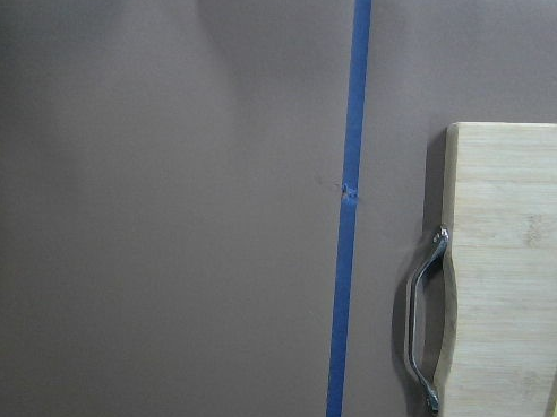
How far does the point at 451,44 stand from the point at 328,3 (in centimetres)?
7.7

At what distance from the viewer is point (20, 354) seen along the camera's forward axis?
317 millimetres

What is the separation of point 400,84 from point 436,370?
0.176 meters

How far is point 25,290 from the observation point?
315 millimetres

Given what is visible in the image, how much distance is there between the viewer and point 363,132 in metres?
0.322

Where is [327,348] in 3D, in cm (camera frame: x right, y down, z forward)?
(3.0, 8.7, 32.7)

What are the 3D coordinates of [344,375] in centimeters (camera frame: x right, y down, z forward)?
(4.1, 10.4, 32.9)

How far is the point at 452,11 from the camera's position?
12.62 inches

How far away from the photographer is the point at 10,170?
0.311 meters

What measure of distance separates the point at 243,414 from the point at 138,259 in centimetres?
11.7

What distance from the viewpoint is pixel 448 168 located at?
12.44 inches

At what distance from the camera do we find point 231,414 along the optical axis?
32.6 cm

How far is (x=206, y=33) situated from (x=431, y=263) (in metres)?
0.195

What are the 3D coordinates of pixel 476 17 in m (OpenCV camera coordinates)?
(0.117, -0.114, 0.321)

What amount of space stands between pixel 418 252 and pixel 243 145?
4.92 inches

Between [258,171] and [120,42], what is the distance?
0.113 m

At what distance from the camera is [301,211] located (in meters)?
0.322

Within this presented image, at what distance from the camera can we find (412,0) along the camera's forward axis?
31.9 centimetres
